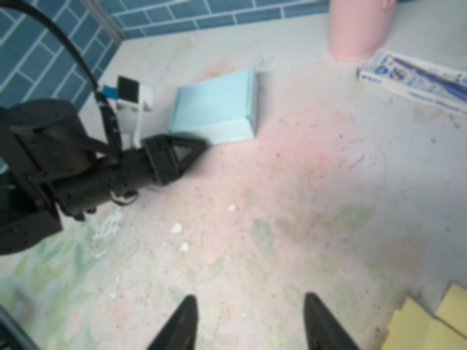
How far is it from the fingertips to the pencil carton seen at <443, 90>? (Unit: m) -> 0.348
